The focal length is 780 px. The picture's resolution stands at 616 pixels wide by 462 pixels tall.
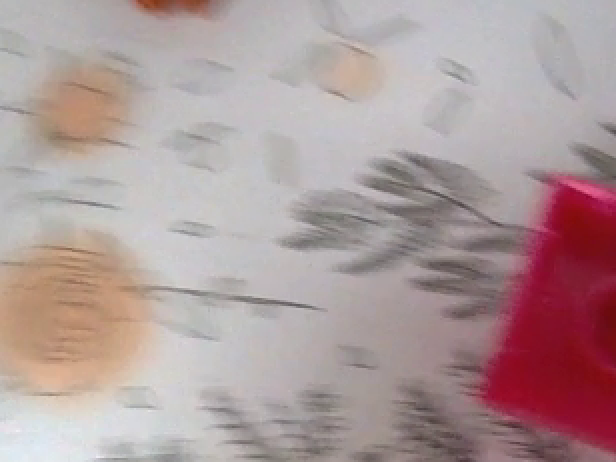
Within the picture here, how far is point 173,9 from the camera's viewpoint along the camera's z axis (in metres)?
0.146

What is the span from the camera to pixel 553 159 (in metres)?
0.124

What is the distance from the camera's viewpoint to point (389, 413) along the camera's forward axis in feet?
0.396

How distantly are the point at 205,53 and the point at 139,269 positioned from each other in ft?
0.131

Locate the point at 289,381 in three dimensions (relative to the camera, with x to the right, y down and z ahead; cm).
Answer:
(-0.3, 2.4, 12.5)

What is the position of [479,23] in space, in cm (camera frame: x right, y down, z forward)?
(2.9, -3.5, 13.3)

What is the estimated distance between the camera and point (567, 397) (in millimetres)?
95

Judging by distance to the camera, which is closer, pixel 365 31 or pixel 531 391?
pixel 531 391

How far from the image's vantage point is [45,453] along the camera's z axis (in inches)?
5.19

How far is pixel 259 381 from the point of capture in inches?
4.98

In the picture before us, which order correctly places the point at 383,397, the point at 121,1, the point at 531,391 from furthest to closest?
the point at 121,1 > the point at 383,397 > the point at 531,391

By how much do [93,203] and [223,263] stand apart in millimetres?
27

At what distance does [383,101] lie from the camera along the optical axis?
133mm

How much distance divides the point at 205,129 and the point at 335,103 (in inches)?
0.91

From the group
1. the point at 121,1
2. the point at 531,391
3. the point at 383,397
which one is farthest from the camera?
the point at 121,1

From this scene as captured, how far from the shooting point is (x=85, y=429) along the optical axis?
0.131 metres

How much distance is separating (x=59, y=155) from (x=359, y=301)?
0.201 feet

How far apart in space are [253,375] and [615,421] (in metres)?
0.058

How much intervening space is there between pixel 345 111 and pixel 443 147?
18mm

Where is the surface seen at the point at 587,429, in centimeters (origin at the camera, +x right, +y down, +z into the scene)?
(3.4, 2.4, 9.3)

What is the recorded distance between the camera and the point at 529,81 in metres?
0.128

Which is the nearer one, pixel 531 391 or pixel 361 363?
pixel 531 391
